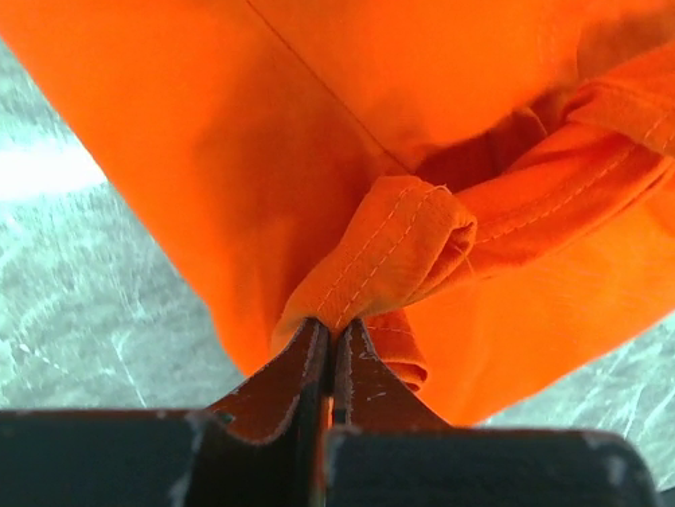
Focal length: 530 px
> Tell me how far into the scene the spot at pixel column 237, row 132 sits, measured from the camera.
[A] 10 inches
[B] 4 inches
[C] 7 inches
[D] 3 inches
[C]
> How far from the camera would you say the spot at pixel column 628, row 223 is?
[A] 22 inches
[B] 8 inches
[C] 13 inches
[B]
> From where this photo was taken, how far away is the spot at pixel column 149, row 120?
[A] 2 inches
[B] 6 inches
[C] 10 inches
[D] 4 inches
[B]
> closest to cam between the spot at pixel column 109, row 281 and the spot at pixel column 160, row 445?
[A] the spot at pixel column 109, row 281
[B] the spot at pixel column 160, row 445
[B]
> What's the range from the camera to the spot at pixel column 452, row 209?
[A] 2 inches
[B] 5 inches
[B]
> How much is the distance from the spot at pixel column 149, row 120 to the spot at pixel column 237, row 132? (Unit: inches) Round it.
1 inch
